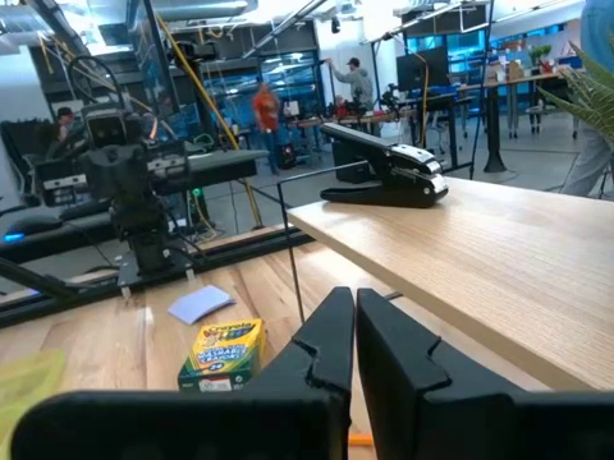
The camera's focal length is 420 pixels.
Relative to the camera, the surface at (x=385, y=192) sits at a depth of 40.2 cm.
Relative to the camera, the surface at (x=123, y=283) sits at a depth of 70.4 cm.
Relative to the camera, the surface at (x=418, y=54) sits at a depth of 421.2 cm.
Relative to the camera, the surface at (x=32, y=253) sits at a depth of 100.7 cm.
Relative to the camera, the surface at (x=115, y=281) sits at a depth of 72.7 cm.
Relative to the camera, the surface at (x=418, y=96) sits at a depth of 434.3 cm.
